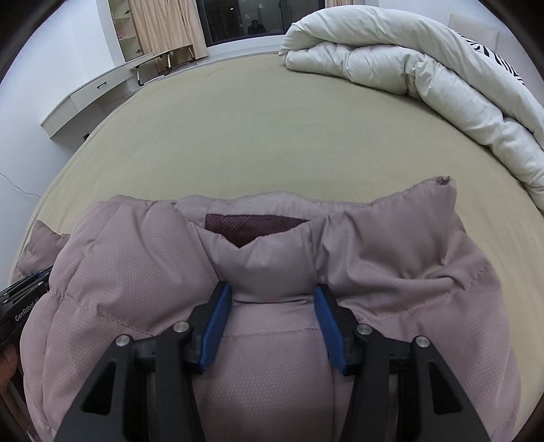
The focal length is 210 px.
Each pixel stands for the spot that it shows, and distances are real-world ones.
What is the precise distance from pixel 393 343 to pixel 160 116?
1.962ft

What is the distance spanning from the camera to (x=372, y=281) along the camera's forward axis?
113 mm

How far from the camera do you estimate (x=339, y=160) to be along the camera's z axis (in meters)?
0.22

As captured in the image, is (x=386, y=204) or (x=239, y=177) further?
(x=239, y=177)

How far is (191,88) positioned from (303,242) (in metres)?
0.73

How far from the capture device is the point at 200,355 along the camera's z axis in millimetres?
63

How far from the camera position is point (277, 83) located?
450mm

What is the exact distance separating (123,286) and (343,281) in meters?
0.13

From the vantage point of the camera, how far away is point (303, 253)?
0.12m

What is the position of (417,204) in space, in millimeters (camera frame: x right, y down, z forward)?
(97, -21, 115)

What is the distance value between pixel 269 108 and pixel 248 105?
51 millimetres

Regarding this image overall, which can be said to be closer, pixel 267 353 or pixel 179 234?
pixel 267 353

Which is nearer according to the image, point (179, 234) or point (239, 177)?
point (179, 234)

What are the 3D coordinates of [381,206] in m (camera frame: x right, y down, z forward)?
(0.070, -0.019, 0.121)

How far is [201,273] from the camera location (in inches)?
4.55

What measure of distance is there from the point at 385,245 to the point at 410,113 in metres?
0.41

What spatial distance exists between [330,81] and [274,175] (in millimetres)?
462

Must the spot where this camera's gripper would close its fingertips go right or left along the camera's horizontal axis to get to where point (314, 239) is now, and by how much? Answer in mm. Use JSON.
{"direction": "right", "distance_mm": 23}

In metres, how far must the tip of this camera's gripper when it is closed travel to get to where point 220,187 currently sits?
0.14

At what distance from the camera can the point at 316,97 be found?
0.36m

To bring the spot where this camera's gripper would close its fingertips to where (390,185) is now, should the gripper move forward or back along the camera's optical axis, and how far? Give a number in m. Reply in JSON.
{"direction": "forward", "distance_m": 0.064}

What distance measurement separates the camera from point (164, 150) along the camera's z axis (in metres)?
0.29

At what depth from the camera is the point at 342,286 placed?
11.7 cm

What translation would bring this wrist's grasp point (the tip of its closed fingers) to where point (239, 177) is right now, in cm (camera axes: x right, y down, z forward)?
(-3.8, -10.0, 9.1)

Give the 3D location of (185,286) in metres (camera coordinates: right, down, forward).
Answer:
(-0.049, 0.028, 0.106)

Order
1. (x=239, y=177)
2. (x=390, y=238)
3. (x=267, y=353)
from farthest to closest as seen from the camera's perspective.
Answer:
(x=239, y=177)
(x=390, y=238)
(x=267, y=353)

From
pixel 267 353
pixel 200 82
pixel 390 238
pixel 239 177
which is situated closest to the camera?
pixel 267 353
